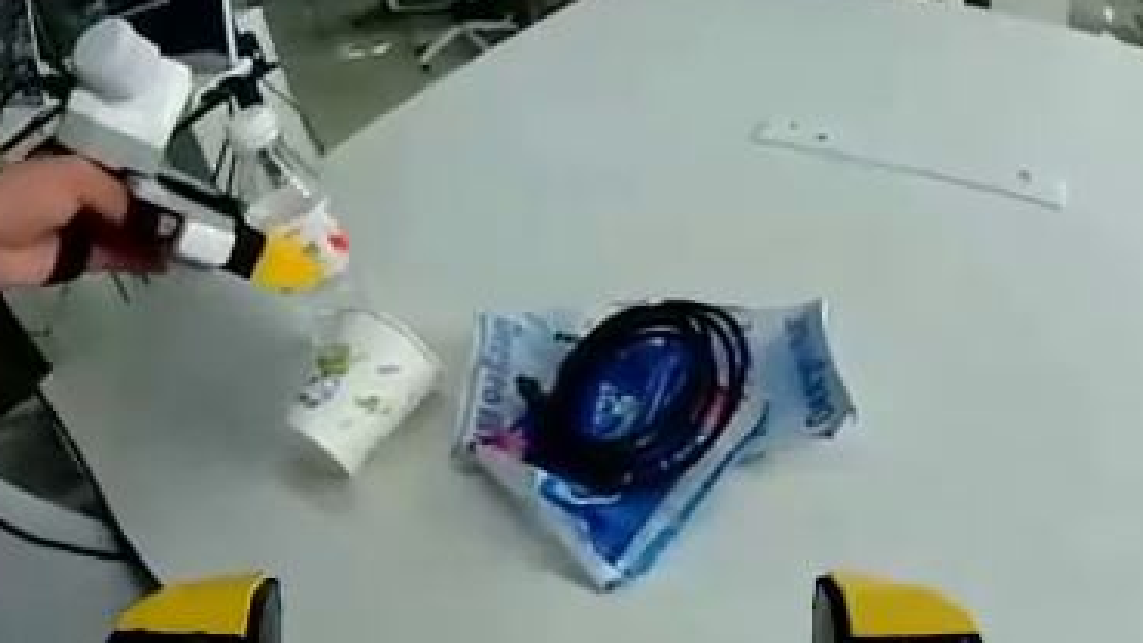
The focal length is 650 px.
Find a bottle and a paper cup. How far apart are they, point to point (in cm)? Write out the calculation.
Bottle: at (282, 190), depth: about 37.1 cm
Paper cup: at (378, 372), depth: about 34.5 cm
Gap in the image plane: about 12.5 cm
Depth gap = 37.1 - 34.5 = 2.6 cm
Total distance = sqrt(gap in the image plane^2 + depth gap^2) = sqrt(12.5^2 + 2.6^2) = 12.8 cm
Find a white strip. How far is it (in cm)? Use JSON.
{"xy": [1030, 187], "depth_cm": 43.1}
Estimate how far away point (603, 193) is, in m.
0.534
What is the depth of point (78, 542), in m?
0.311
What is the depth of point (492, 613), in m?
0.273
